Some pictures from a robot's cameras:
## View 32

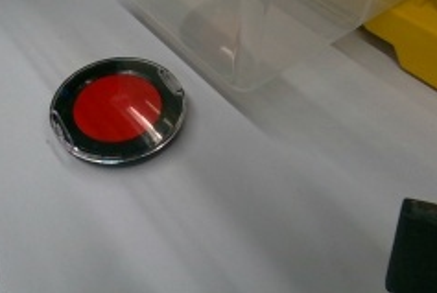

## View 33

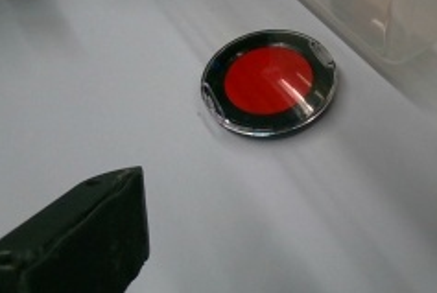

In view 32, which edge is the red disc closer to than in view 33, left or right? left
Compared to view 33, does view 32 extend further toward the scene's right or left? right
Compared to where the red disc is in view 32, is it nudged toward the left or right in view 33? right
